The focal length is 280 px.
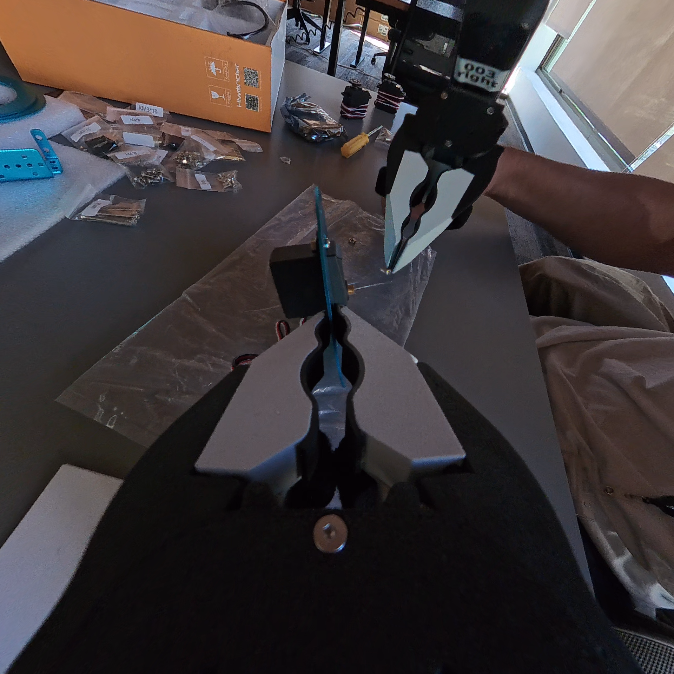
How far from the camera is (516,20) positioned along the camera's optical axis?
0.160 m

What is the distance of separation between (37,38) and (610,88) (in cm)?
352.3

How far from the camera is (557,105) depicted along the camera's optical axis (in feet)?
9.474

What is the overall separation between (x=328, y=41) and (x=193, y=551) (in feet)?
16.577

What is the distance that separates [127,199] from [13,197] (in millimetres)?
79

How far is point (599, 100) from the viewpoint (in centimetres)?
229.6

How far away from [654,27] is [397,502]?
12.058 feet

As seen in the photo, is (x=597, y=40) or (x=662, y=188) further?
(x=597, y=40)

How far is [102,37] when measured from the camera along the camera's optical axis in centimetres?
30.4

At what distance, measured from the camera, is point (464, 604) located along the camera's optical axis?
0.042 metres

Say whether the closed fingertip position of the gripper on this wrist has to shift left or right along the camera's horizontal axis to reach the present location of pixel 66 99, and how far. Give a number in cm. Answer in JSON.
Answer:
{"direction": "left", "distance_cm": 28.9}

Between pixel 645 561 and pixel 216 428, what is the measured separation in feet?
1.566

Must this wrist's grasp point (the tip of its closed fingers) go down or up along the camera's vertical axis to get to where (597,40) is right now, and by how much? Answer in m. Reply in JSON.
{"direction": "up", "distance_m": 2.650}

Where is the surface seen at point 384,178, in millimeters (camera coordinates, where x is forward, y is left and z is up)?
(264, -45, 148)

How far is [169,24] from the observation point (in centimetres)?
29.9

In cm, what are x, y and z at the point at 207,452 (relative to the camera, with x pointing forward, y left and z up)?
(6.7, 3.1, -2.7)

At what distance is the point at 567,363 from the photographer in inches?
16.69

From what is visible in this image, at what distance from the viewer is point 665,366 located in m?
0.359

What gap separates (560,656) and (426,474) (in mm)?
30

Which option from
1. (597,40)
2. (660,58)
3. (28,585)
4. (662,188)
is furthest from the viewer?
(597,40)

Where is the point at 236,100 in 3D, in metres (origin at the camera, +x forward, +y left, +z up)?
(0.356, 0.126, 0.298)

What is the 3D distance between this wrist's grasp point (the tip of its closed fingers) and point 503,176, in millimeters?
300

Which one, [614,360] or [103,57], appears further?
[614,360]

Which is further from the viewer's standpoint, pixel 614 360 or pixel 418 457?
pixel 614 360

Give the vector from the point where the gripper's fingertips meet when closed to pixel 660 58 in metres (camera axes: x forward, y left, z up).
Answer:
(1.717, -2.136, 1.829)

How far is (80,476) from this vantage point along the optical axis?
0.147m

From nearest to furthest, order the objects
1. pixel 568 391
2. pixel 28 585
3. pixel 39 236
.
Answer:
pixel 28 585
pixel 39 236
pixel 568 391
